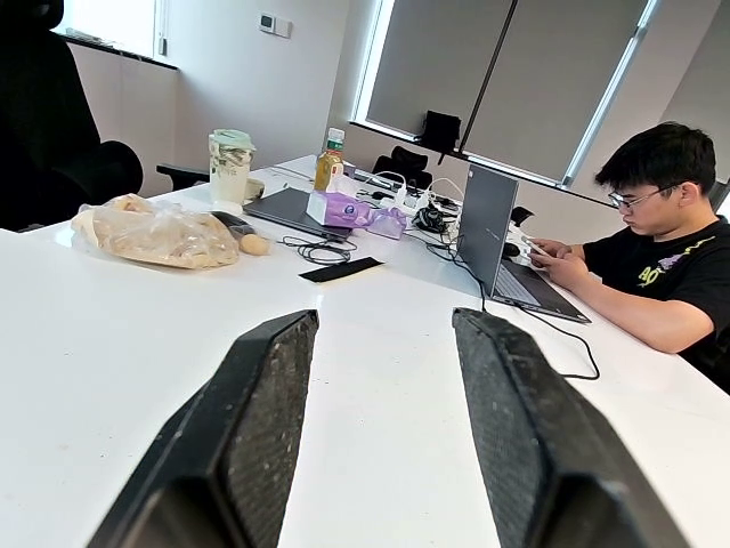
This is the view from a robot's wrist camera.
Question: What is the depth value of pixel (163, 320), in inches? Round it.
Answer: Around 15 inches

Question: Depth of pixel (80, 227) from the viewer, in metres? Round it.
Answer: Around 0.47 metres

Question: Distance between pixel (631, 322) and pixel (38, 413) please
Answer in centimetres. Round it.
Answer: Around 97 centimetres

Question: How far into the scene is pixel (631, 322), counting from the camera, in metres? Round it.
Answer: Around 0.78 metres

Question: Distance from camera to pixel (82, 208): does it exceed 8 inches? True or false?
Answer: True

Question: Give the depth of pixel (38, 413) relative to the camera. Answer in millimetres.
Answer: Around 247 millimetres

